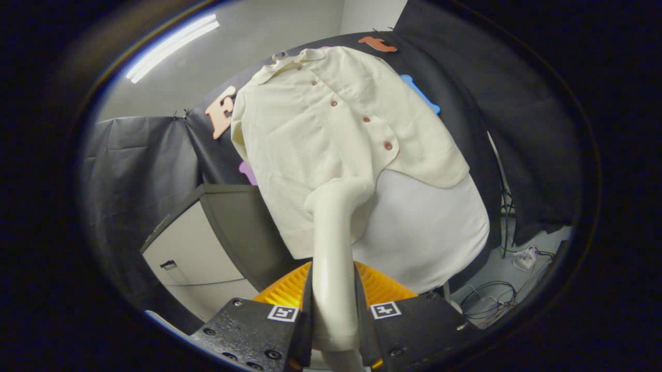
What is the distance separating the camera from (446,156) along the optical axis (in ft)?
0.839

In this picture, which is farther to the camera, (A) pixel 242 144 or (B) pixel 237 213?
(A) pixel 242 144

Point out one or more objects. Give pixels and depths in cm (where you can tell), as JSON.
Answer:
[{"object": "garment steamer", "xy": [333, 243]}, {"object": "cream short-sleeved shirt", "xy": [331, 134], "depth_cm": 29.8}, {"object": "power strip", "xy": [525, 258]}, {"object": "ceiling light", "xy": [173, 46]}, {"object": "white board", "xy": [429, 232], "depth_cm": 25.1}]

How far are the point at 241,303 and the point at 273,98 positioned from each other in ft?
1.414

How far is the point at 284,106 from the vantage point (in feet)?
1.051

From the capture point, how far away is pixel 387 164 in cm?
27.9

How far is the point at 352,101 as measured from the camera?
303 mm

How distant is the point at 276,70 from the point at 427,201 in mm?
514

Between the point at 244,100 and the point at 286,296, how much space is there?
49.9 cm

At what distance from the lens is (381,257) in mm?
263

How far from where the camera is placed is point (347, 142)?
290mm

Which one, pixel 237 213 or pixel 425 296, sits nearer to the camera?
pixel 425 296

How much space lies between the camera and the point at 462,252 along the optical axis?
231mm

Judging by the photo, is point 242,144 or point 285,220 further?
point 242,144

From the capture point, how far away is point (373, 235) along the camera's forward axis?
271 millimetres

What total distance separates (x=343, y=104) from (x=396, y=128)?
120 millimetres

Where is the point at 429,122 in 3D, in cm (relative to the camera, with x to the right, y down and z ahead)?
(18.6, -16.0, 27.0)

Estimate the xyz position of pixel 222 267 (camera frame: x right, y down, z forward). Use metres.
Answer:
(-0.173, 0.131, 0.193)
